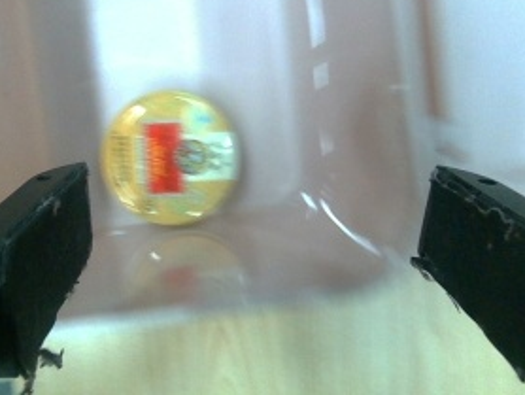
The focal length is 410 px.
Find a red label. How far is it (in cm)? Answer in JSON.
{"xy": [170, 159], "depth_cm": 22.1}
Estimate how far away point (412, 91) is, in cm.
23.8
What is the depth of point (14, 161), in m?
0.231
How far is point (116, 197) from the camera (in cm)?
23.7
